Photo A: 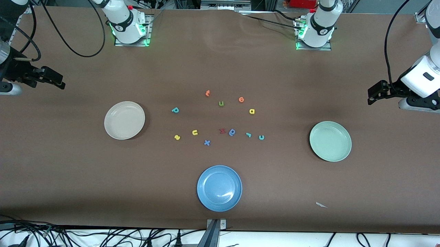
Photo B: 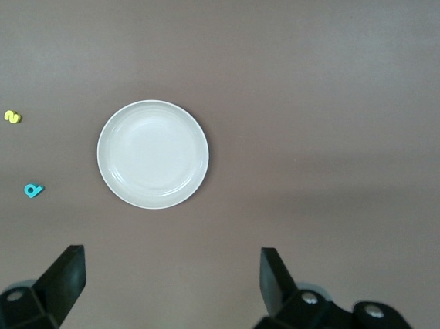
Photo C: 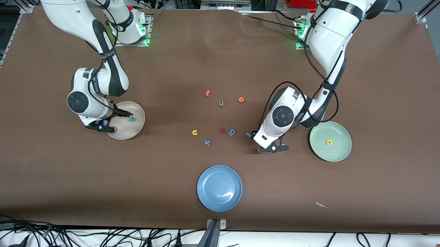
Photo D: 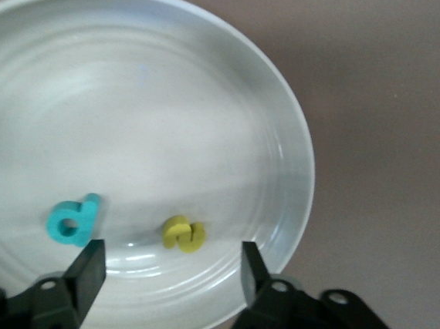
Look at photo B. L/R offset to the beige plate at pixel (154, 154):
6 centimetres left
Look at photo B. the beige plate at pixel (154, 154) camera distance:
55 centimetres
